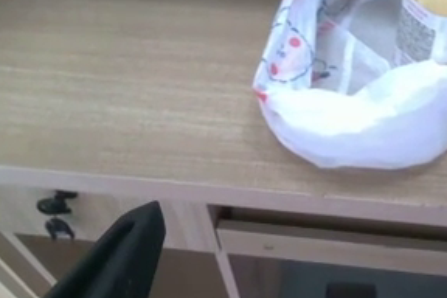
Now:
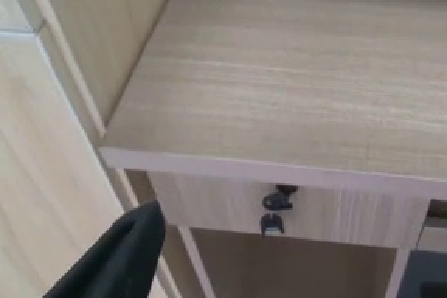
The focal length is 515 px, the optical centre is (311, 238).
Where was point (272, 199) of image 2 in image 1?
[46, 204]
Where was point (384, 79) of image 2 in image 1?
[167, 82]
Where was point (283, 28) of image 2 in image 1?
[84, 33]
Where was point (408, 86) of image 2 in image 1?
[191, 88]
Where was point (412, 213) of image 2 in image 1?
[195, 216]
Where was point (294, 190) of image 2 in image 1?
[73, 195]
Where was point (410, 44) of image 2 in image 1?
[207, 46]
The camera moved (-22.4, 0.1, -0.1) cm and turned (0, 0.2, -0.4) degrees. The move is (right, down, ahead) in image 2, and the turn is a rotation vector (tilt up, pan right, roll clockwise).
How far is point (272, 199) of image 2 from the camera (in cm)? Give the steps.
Same point in image 1: (46, 204)
Lens distortion: small
Without the rotation = (46, 204) rotated by (0, -0.2, 0.4) degrees = (44, 202)
Disparity in x = 44 - 272 = -228 px
Pixels from centre = 44 - 311 = -267 px
Depth = (focal length × move right - pixels from centre × move ahead) / disparity = (515 × (-22.4) - (-267) × (-0.1)) / (-228) = (-11536 - 26.7) / (-228) = -11562.7 / (-228) = 50.7 cm
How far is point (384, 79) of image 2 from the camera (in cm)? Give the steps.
Same point in image 1: (167, 82)
Lens distortion: small
Without the rotation = (167, 82) rotated by (0, -0.2, 0.4) degrees = (166, 81)
Disparity in x = 166 - 384 = -218 px
Pixels from centre = 166 - 311 = -145 px
Depth = (focal length × move right - pixels from centre × move ahead) / disparity = (515 × (-22.4) - (-145) × (-0.1)) / (-218) = (-11536 - 14.5) / (-218) = -11550.5 / (-218) = 53.0 cm
